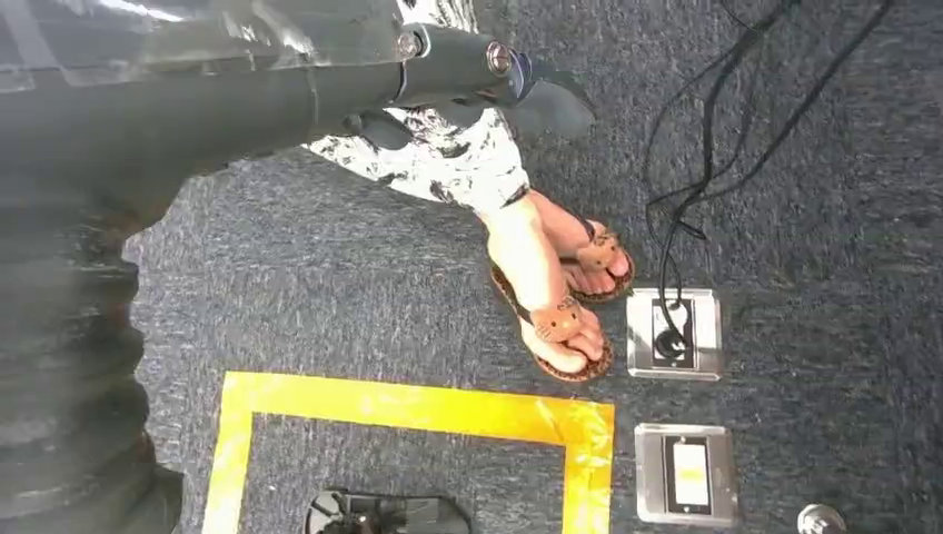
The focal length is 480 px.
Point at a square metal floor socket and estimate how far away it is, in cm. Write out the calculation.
Position in the image: (663, 358)
Edges: (628, 334), (721, 334)
Apparent size = 721 - 628 = 93 px
True size ≈ 12.0 cm
Depth = focal length × true size / apparent size = 480 × 12.0 / 93 = 61.9 cm
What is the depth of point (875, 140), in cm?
63.3
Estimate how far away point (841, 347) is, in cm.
60.3
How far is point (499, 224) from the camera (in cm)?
54.5
